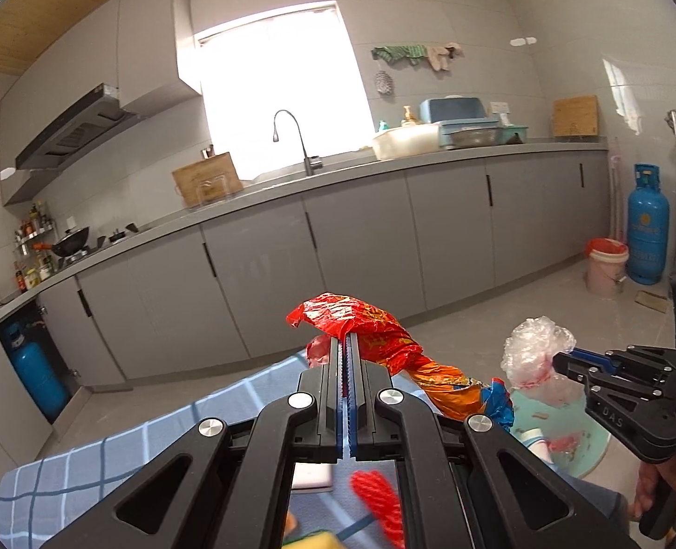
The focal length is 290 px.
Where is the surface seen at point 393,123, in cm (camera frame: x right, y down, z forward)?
(33.3, -90.5, 153.7)

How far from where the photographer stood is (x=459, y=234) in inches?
47.75

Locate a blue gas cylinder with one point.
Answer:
(646,226)

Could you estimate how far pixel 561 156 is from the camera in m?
1.148

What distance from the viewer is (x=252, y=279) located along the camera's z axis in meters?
1.152

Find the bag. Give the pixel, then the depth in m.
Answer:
(536, 351), 0.199 m

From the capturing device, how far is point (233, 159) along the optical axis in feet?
4.901

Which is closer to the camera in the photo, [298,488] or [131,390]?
[298,488]

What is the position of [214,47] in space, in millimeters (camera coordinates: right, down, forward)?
(-764, -1400, 1242)

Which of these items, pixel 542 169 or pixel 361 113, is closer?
pixel 542 169

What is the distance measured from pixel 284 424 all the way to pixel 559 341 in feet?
0.814

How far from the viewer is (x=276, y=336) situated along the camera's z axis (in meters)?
1.254

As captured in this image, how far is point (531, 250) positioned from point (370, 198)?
0.960 m

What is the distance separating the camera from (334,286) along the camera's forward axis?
1.211 metres

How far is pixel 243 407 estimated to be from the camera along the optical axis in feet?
1.288

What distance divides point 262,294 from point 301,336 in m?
0.263

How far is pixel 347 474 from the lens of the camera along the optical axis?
0.262 m

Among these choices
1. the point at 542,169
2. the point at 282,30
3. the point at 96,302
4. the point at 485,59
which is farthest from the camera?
the point at 485,59

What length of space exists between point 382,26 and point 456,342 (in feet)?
6.211
